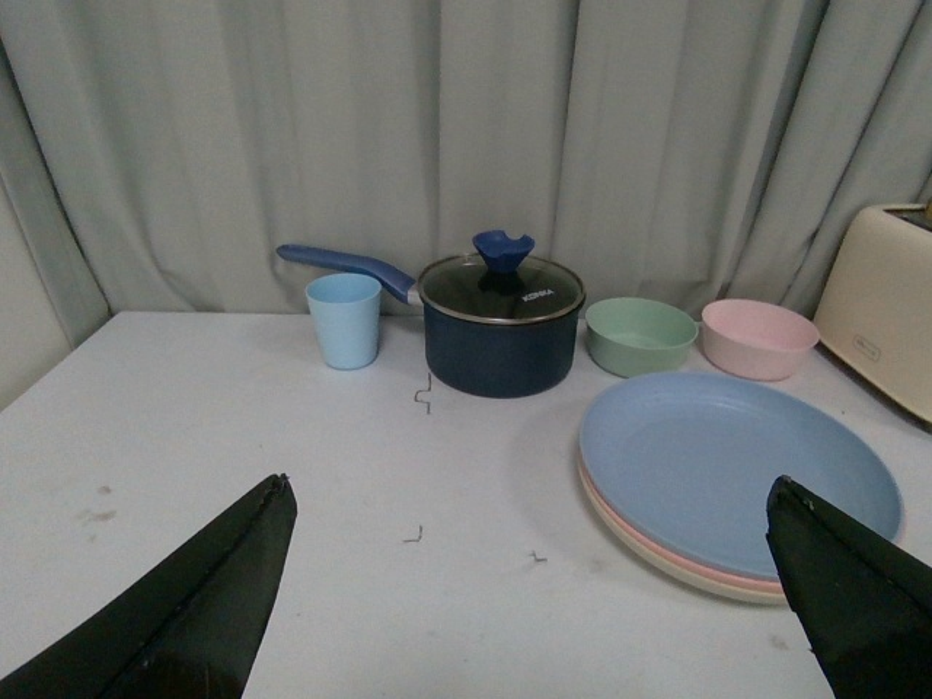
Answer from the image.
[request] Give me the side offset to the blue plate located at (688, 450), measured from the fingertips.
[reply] 181 mm right.
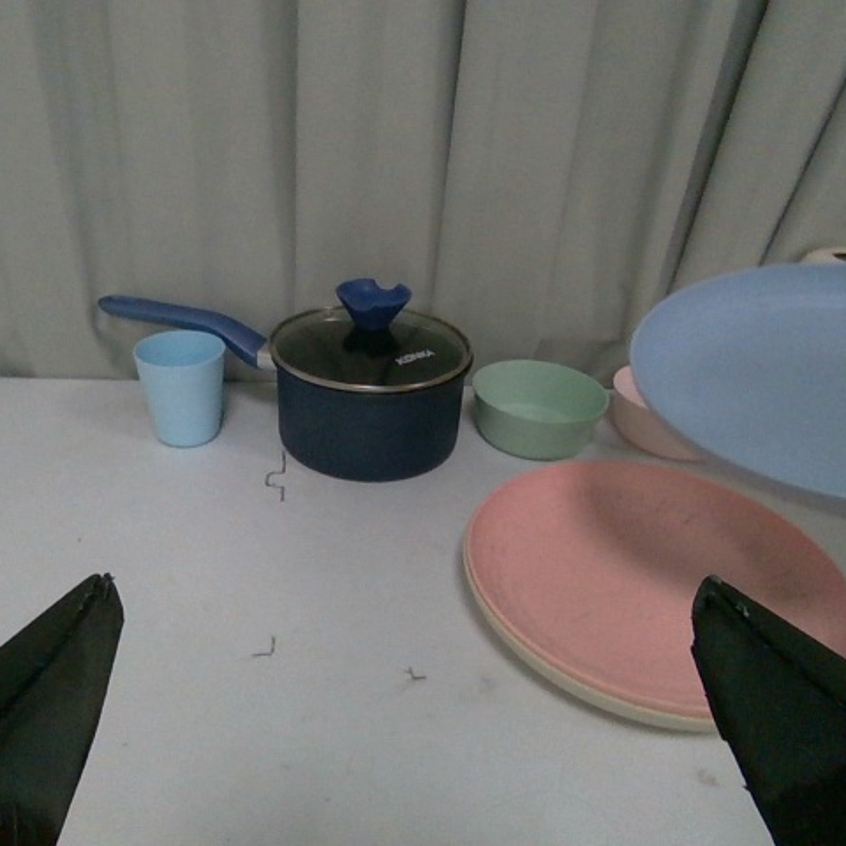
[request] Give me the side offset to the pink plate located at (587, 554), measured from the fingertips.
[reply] 172 mm right.
